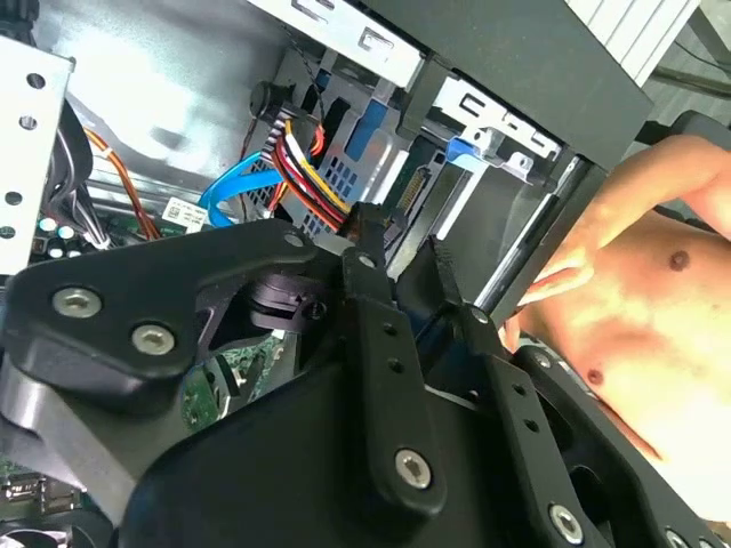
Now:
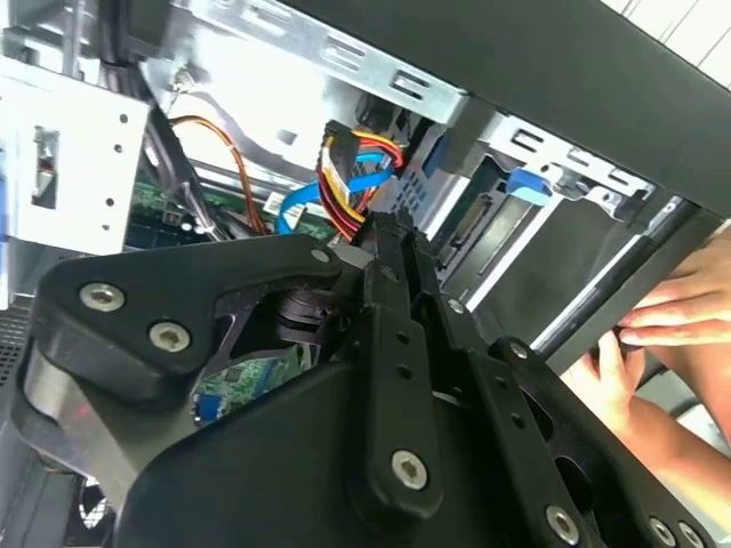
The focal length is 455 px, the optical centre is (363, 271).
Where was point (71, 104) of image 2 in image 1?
out of view
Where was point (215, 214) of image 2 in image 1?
[106, 227]
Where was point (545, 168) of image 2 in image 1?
[477, 135]
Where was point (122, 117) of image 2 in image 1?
[33, 78]
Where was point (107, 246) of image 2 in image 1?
[13, 261]
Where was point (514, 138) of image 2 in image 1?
[462, 103]
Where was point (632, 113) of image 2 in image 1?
[552, 77]
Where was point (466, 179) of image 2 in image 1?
[405, 154]
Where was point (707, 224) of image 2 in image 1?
[597, 179]
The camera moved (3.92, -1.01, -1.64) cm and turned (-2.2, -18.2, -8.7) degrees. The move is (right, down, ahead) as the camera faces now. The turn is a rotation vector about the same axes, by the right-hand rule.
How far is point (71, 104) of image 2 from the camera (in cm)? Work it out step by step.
Match in image 1: out of view, so can't triangulate
Depth ≈ 12.8 cm
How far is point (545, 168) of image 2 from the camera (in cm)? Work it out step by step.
Match in image 1: (477, 135)
Lens distortion: small
Without the rotation = (477, 135) rotated by (2.2, 18.2, 8.7) degrees = (678, 127)
Disparity in x = 678 - 545 = 133 px
Pixels from centre = 678 - 363 = 315 px
Depth = (focal length · move right - pixels from centre · move ahead) / disparity = (455 · 3.92 - 315 · (-1.64)) / 133 = (1783.6 - (-516.6)) / 133 = 2300.2 / 133 = 17.3 cm
